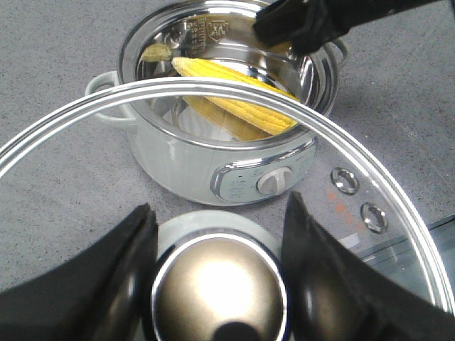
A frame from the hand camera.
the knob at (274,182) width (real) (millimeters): 37
